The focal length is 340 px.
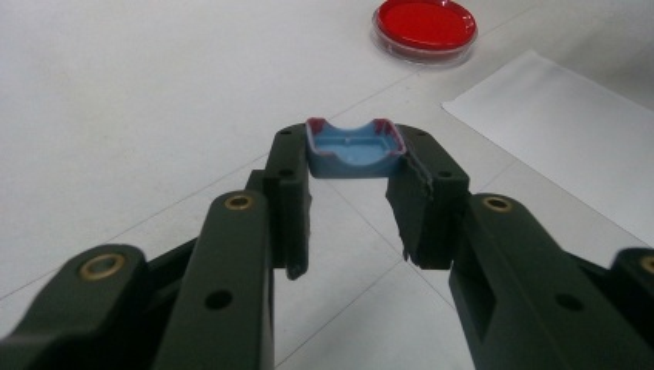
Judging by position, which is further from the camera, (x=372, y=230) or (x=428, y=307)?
(x=372, y=230)

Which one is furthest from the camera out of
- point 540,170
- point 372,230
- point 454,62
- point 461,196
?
point 454,62

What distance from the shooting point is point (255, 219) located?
0.067 meters

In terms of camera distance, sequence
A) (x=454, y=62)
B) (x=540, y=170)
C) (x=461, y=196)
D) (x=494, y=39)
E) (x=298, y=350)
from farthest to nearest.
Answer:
1. (x=494, y=39)
2. (x=454, y=62)
3. (x=540, y=170)
4. (x=298, y=350)
5. (x=461, y=196)

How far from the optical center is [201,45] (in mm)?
250

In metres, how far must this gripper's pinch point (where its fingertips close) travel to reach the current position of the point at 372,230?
0.065

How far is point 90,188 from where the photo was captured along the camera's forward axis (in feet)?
0.563

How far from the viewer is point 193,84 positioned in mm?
224

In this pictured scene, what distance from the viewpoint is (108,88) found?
0.716 ft

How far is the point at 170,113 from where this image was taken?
20.7 centimetres

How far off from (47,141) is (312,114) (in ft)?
0.503

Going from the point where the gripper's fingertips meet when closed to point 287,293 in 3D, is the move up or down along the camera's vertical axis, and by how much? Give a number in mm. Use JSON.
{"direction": "down", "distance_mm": 52}

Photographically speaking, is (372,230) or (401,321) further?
(372,230)

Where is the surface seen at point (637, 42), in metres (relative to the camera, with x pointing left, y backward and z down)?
(-0.256, -0.275, -0.118)

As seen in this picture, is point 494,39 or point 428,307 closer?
point 428,307

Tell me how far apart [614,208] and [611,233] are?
0.017 m

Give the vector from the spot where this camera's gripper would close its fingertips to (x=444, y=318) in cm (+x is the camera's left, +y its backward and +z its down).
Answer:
(-4.5, -3.3, 6.1)

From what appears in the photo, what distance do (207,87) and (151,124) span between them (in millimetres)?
44

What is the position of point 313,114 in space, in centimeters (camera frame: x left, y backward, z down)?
(0.8, -21.1, -4.4)

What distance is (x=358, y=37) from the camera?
265mm

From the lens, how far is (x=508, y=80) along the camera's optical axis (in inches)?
9.39

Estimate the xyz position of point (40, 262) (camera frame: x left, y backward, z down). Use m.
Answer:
(0.128, -0.148, 0.035)

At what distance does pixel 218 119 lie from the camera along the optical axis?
0.205m

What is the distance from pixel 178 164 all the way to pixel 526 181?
0.635 ft

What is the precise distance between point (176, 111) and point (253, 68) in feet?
0.205

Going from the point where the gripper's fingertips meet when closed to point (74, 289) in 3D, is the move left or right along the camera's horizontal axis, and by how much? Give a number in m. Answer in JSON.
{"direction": "left", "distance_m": 0.042}

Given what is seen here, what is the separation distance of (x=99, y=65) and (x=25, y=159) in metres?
0.087
